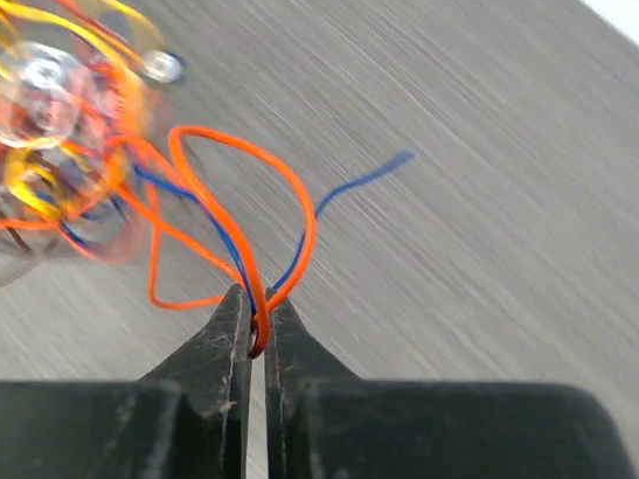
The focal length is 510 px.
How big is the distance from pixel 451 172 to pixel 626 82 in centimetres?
19.5

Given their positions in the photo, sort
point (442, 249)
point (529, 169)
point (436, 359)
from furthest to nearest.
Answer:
1. point (529, 169)
2. point (442, 249)
3. point (436, 359)

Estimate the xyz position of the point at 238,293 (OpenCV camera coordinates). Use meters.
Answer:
(-0.022, 0.015, 0.136)

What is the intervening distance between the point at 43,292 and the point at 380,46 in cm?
34.4

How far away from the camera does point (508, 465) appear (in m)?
0.03

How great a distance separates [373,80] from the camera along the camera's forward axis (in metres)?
0.44

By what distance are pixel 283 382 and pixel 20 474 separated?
0.179 ft

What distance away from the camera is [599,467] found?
0.03 metres

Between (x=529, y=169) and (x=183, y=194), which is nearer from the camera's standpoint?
(x=183, y=194)

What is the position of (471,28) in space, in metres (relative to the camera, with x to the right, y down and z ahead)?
(0.136, -0.191, 0.472)

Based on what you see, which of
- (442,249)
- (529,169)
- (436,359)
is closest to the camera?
(436,359)

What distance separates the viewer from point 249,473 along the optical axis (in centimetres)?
34.2

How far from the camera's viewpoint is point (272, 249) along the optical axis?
1.270 ft

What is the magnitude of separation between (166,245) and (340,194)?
142 mm

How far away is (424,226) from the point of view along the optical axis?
0.41 m

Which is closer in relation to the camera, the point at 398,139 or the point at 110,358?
the point at 110,358

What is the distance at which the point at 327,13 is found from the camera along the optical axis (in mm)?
453

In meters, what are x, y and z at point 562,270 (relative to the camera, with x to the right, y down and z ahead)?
(0.191, 0.025, 0.421)

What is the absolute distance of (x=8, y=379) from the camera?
331 mm

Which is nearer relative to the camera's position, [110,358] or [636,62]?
[110,358]

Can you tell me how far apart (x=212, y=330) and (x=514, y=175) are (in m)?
0.39

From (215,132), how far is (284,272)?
12.8 cm

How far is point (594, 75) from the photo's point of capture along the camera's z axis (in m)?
0.48
